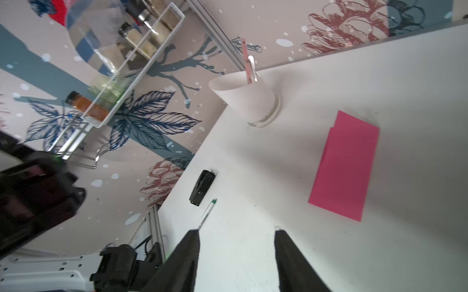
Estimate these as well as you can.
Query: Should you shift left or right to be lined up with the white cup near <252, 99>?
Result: right
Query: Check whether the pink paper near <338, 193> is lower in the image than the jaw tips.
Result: No.
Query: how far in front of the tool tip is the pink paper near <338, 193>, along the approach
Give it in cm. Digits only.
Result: 13.0
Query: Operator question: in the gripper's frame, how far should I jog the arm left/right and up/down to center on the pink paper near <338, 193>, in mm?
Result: 156 to the right, 85 down
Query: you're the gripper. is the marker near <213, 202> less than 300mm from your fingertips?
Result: No.
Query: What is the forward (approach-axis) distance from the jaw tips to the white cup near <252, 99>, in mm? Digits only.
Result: 358
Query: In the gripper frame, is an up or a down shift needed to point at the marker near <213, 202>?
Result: down
